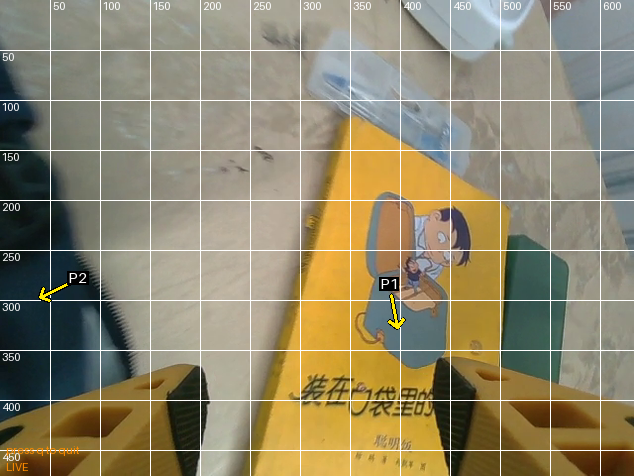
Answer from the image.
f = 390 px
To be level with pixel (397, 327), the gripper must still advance 10.8 centimetres.
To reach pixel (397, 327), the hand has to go right.
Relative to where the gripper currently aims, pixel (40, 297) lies 8.6 centimetres left and 0.2 centimetres up.
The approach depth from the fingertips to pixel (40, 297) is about 2.8 centimetres.
